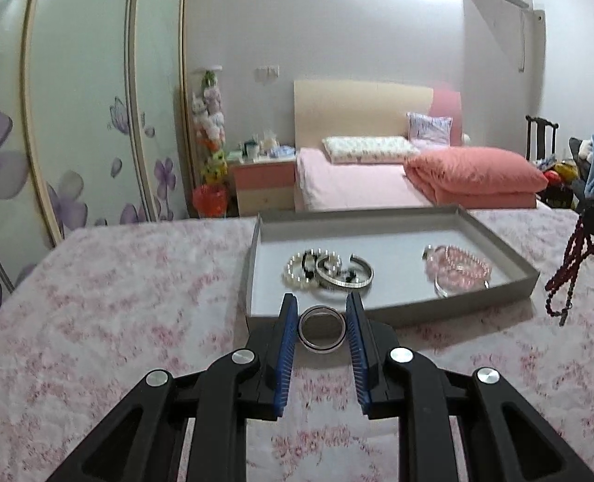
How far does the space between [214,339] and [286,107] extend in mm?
2182

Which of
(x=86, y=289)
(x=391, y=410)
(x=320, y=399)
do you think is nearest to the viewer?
(x=391, y=410)

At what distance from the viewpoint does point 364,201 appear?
1.32 metres

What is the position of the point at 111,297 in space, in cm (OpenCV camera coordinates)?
(-23.4, 7.2, 30.1)

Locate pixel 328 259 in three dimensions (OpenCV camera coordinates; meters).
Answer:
(0.038, 0.023, 0.347)

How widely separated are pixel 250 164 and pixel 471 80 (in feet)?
7.06

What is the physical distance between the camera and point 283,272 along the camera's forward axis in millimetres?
345

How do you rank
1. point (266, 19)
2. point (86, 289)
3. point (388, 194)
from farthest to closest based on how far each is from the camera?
1. point (266, 19)
2. point (388, 194)
3. point (86, 289)

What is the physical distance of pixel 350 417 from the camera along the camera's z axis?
179 mm

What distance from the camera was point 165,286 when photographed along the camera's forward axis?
324 mm

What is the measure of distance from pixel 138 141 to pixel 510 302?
1.66m

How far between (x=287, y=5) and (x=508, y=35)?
2.23m

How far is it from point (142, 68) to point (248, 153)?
1017 mm

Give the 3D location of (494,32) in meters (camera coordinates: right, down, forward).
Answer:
(1.892, -2.049, 1.729)

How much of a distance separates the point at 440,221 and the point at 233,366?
1.423 ft

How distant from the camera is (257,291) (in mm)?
313

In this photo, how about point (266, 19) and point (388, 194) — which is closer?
point (388, 194)

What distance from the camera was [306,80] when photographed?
1.97 meters

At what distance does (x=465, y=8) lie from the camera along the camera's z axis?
1633mm

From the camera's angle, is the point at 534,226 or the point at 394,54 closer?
the point at 534,226

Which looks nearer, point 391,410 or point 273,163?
point 391,410

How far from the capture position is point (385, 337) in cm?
8.9

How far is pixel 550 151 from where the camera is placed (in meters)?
1.89
